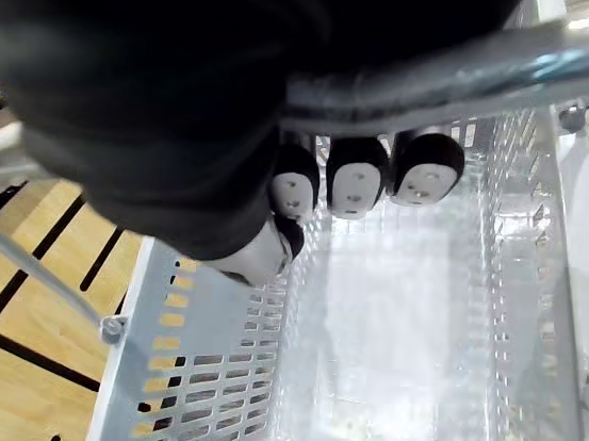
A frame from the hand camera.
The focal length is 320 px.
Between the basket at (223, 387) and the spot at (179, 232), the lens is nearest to the spot at (179, 232).
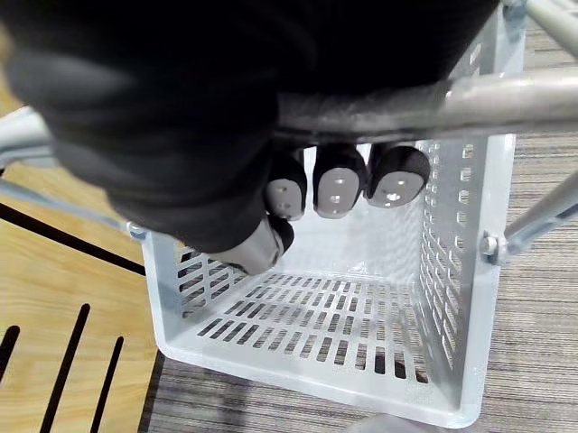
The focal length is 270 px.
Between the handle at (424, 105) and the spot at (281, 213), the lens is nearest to the handle at (424, 105).
